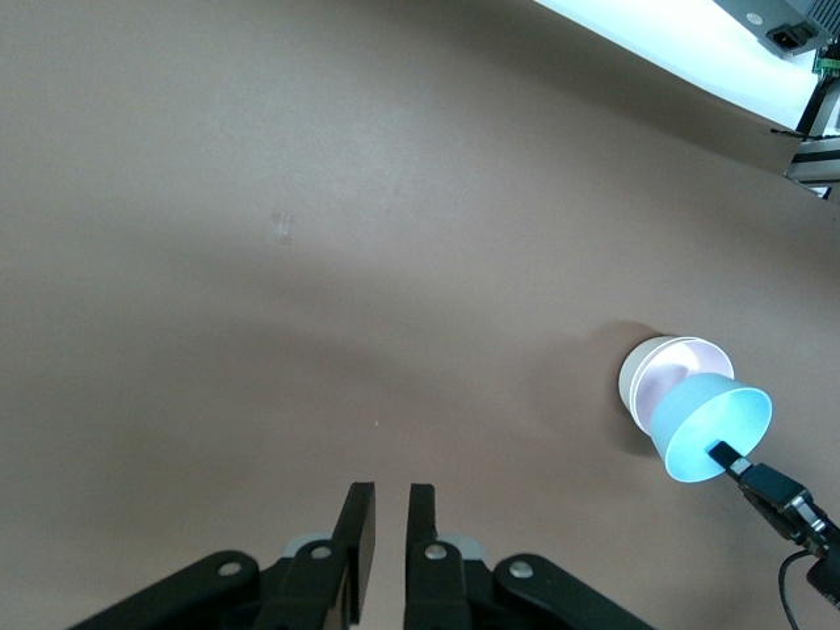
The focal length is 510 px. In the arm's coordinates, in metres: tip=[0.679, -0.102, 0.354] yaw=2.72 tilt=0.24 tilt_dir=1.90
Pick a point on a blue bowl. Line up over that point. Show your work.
Blue bowl: pixel (706, 410)
Going straight down, the gripper lands at: (354, 292)
Error right in the image ~ 0.332 m
Error up in the image ~ -0.115 m
Image right, in the arm's axes = (cos(yaw), sin(yaw)) = (cos(2.72), sin(2.72)) = (-0.912, 0.409)
Image up, in the arm's axes = (-sin(yaw), cos(yaw)) = (-0.409, -0.912)
Move = error right * image right + error up * image up = 0.332 * (-0.912, 0.409) + (-0.115) * (-0.409, -0.912) = (-0.256, 0.241) m
Target = tip + move = (0.679, -0.102) + (-0.256, 0.241) = (0.423, 0.139) m
Length of the move = sqrt((-0.256)**2 + 0.241**2) = 0.352 m
Lined up already (within 0.02 m)? 0.352 >= 0.02, so no
